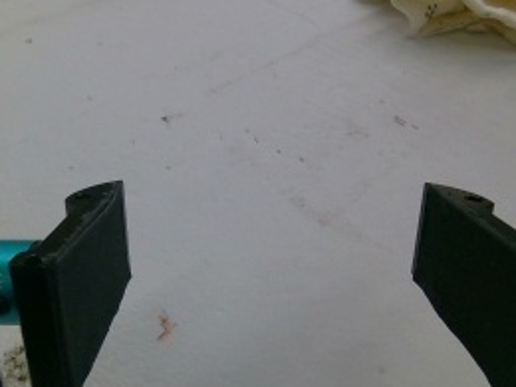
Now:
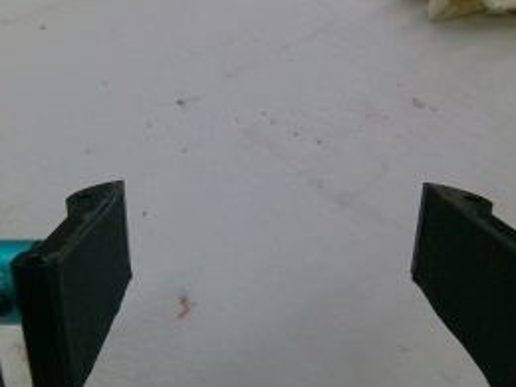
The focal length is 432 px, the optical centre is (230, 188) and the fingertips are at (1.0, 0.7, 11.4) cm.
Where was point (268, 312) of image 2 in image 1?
[248, 333]
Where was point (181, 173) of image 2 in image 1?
[164, 191]
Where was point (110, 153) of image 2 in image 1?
[93, 170]
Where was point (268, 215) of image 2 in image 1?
[251, 234]
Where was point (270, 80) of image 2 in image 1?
[255, 97]
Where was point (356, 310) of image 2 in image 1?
[336, 331]
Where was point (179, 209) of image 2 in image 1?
[162, 228]
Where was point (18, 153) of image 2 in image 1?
[1, 170]
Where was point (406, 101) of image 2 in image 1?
[388, 118]
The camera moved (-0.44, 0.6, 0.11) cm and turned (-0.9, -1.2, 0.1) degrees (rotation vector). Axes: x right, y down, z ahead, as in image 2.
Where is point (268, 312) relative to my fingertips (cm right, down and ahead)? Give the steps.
Match in image 1: (248, 333)
Lens distortion: small
Without the rotation = (248, 333) rotated by (0.9, 1.2, -0.1) degrees = (257, 326)
Parallax in y = 326 − 312 = 14 px
Pixels from centre = 326 − 188 = 138 px
Depth = (focal length × move down − pixels from centre × move ahead) ÷ parallax = (432 × 0.6 − 138 × 0.11) ÷ 14 = (259.2 − 15.18) ÷ 14 = 244.02 ÷ 14 = 17.4 cm
Right of the camera = (x − centre x) × depth ÷ focal length = (268 − 230) × 17.4 ÷ 432 = 1.5 cm
Down from the camera = (y − centre y) × depth ÷ focal length = (312 − 188) × 17.4 ÷ 432 = 5.0 cm
From the fingertips = (right, down, depth) − fingertips = (1.5, 5.0, 17.4) − (1.0, 0.7, 11.4) = (0.5, 4.3, 6.0) cm
If I closed now, would that point be between the fingertips? no
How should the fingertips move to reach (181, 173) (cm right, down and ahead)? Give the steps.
Match in image 1: (164, 191)
Lens distortion: small
Without the rotation = (164, 191) rotated by (0.9, 1.2, -0.1) degrees = (173, 184)
Parallax in y = 184 − 173 = 11 px
Pixels from centre = 184 − 188 = -4 px
Depth = (focal length × move down − pixels from centre × move ahead) ÷ parallax = (432 × 0.6 − (-4) × 0.11) ÷ 11 = (259.2 − (-0.44)) ÷ 11 = 259.64 ÷ 11 = 23.6 cm
Right of the camera = (x − centre x) × depth ÷ focal length = (181 − 230) × 23.6 ÷ 432 = -2.7 cm
Down from the camera = (y − centre y) × depth ÷ focal length = (173 − 188) × 23.6 ÷ 432 = -0.8 cm
From the fingertips = (right, down, depth) − fingertips = (-2.7, -0.8, 23.6) − (1.0, 0.7, 11.4) = (-3.7, -1.5, 12.2) cm
If I closed now, would that point be between the fingertips? no
